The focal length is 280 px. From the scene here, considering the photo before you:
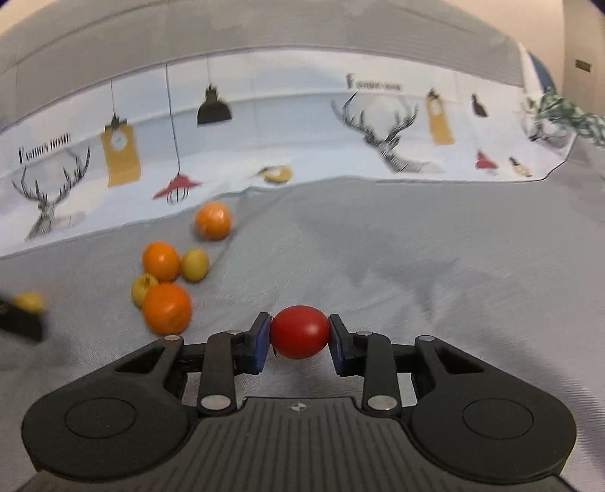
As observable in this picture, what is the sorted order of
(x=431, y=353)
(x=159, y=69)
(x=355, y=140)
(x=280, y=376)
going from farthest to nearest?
(x=355, y=140)
(x=159, y=69)
(x=280, y=376)
(x=431, y=353)

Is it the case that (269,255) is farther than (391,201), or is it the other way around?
(391,201)

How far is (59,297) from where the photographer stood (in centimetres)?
19.7

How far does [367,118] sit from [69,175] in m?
0.542

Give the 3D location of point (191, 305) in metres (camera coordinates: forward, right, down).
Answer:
(0.193, -0.079, 0.038)

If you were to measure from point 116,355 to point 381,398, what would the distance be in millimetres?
185

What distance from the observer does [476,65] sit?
494 mm

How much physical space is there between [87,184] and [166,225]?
23.5cm

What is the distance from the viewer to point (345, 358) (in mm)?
94

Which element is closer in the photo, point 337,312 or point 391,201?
point 337,312

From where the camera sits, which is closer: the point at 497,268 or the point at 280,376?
the point at 280,376

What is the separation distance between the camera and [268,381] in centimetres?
15.5

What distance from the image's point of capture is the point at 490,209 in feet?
1.129

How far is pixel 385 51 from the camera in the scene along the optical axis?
42.9cm

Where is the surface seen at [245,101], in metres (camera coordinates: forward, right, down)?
(0.401, -0.088, -0.243)

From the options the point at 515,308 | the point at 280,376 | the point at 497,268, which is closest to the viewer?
the point at 280,376

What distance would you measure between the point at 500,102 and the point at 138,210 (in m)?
0.855

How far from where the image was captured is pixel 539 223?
313 mm

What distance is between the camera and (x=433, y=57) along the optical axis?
0.461 meters

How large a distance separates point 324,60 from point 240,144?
0.209 meters

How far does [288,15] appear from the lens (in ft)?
1.174

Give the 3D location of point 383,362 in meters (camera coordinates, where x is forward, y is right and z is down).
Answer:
(0.077, 0.025, 0.032)

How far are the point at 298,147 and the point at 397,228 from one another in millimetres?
240
